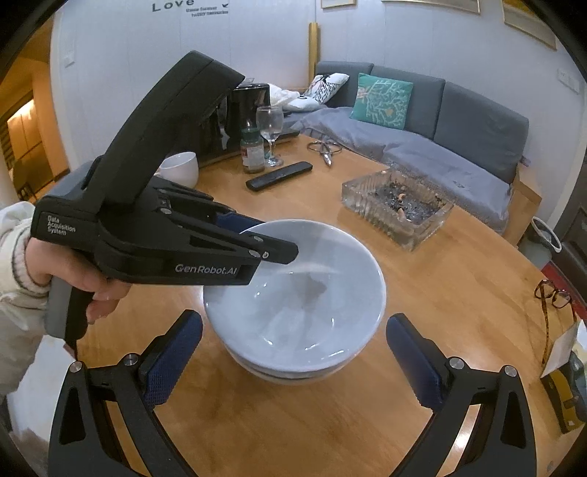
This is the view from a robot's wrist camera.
### What depth does the camera see the white bowl at column 294, row 294 at in centimeters? Format: JSON
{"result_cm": 18.2}

### Find the real distance, not the image one, between the white bowl at column 294, row 294 and the spot at column 377, row 286. Give it in centimeters. Format: JSON
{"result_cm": 6.9}

### Work out how far the spot at column 460, row 322 is from the camera's viewpoint. Give it in centimeters. Format: JSON
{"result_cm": 20.8}

